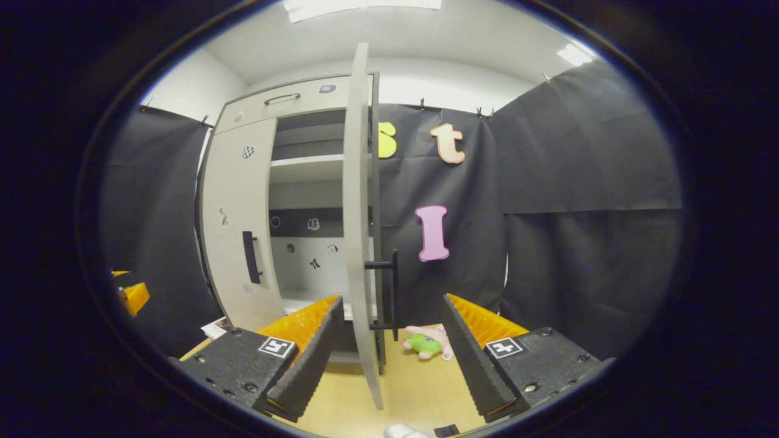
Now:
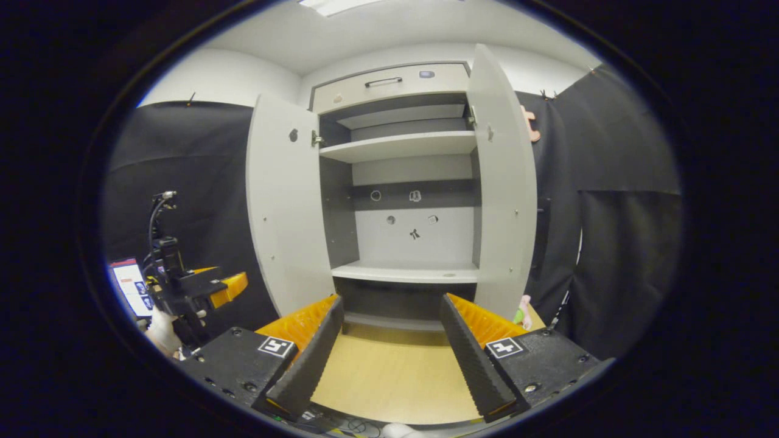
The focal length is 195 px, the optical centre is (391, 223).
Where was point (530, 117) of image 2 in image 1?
[457, 136]
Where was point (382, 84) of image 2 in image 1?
[281, 101]
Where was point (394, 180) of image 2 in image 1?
[293, 205]
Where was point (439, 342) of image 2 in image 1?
[349, 371]
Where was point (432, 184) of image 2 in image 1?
[330, 211]
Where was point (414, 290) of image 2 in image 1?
hidden
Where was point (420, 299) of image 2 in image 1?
hidden
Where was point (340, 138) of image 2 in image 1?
hidden
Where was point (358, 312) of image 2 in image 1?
hidden
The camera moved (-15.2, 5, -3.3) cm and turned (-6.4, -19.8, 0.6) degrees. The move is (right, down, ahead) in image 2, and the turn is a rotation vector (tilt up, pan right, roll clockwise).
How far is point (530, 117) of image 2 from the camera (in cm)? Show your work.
Match in image 1: (457, 136)
Lens distortion: too large to triangulate
Depth by eye ≈ 78.1 cm
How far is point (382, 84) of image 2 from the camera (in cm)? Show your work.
Match in image 1: (281, 101)
Lens distortion: too large to triangulate
Depth by eye ≈ 45.7 cm
